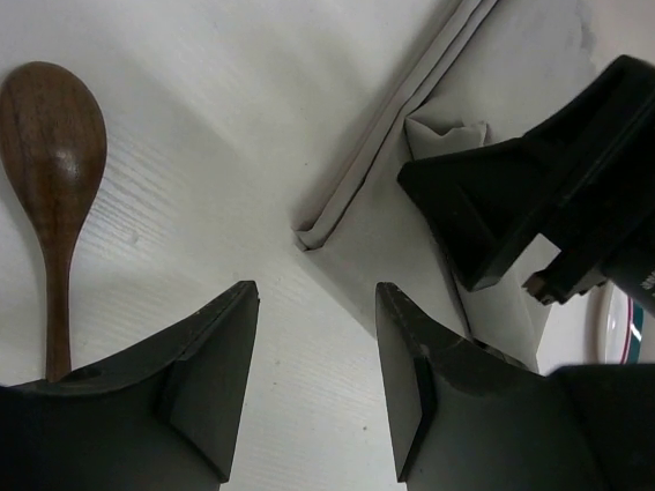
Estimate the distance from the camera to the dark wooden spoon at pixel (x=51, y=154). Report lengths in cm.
14.0
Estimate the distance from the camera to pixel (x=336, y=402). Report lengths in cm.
25.3
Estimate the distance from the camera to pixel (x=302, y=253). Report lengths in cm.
23.0
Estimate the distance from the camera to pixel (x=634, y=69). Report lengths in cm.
13.3
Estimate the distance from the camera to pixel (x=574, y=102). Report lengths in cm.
15.0
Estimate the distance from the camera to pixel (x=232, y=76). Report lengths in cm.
19.8
